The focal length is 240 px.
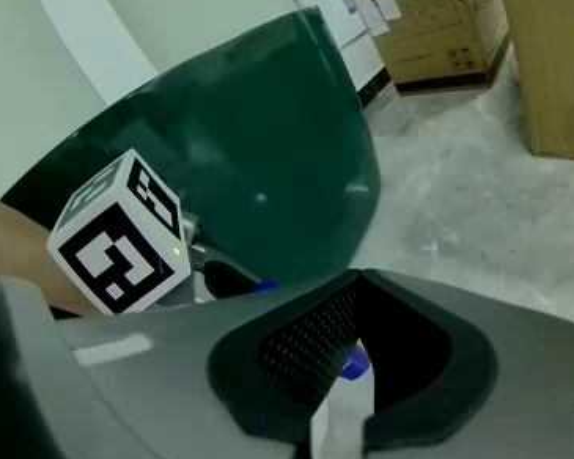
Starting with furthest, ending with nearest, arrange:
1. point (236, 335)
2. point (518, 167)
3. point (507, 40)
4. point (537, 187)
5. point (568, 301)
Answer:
point (507, 40), point (518, 167), point (537, 187), point (568, 301), point (236, 335)

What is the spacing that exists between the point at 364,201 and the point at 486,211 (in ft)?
0.932

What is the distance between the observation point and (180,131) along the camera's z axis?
272 millimetres

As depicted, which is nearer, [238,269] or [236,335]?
[236,335]

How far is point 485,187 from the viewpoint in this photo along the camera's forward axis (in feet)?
1.327

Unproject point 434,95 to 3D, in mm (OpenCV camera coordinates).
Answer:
(562, -510, 697)

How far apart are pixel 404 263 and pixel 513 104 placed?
577mm

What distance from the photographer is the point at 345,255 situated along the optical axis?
0.552 meters

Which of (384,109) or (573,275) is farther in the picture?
(384,109)

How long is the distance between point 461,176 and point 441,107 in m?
0.370

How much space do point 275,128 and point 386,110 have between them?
76.9 cm

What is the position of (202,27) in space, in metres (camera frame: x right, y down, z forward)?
(-0.420, -0.781, 0.783)

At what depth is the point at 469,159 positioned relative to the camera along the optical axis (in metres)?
0.465

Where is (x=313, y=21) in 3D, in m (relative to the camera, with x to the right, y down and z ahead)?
(0.023, -0.373, 0.329)

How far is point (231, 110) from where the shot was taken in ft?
0.983

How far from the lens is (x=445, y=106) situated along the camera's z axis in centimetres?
62.3

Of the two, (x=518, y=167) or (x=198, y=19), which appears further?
(x=198, y=19)

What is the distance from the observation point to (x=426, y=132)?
625mm

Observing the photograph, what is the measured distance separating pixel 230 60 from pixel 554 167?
0.649 m

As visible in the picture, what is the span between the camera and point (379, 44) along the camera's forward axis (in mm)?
702

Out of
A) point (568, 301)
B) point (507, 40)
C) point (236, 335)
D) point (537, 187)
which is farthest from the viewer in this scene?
point (507, 40)

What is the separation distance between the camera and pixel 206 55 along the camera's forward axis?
25.2 cm

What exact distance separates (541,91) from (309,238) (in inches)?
20.58
